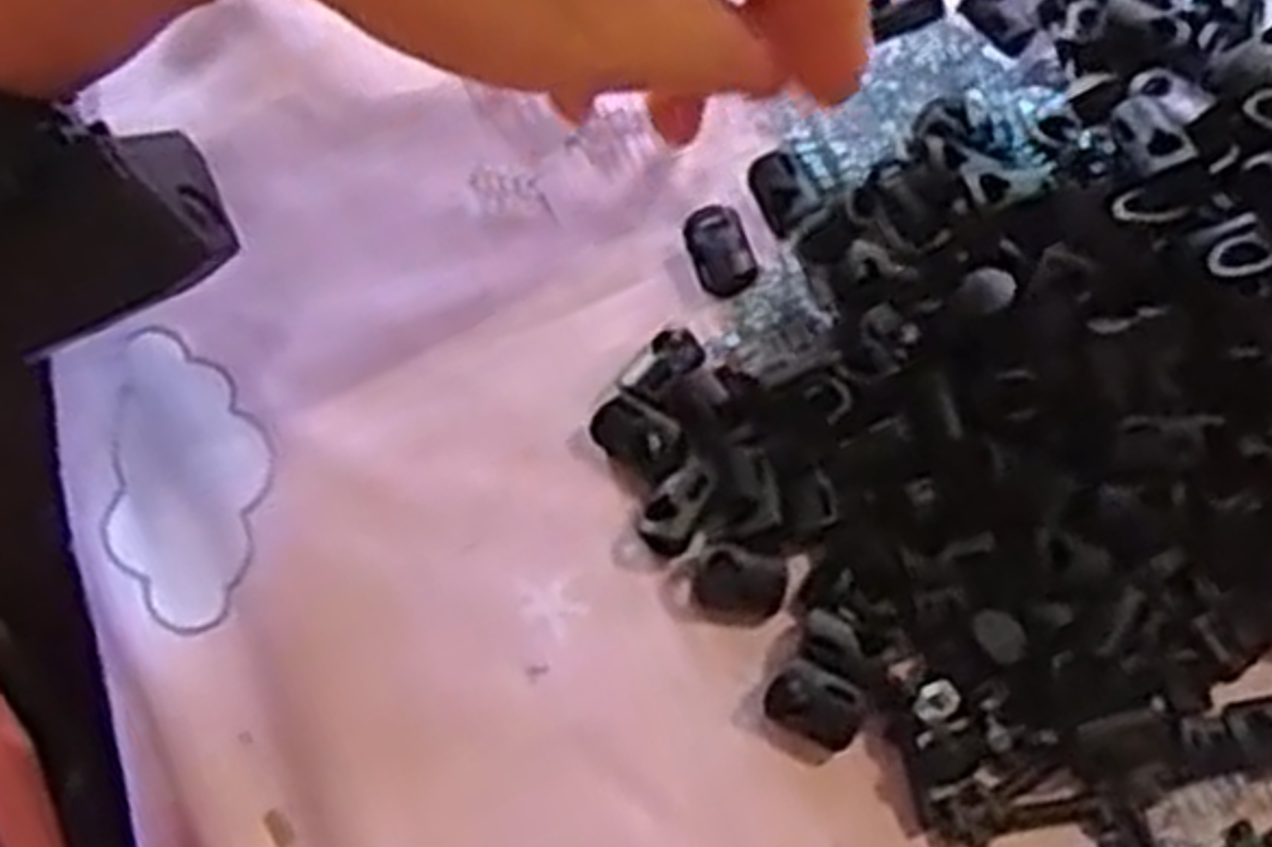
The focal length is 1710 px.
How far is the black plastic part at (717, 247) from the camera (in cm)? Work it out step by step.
Edge pixels: (701, 206), (739, 297)
Physical size ≈ 2.3 cm
Size in pixels = √((739 − 701)² + (297 − 206)²) = 99 px
Distance = focal length × physical size ÷ size in pixels = 1710 × 2.3 ÷ 99 = 39.7 cm
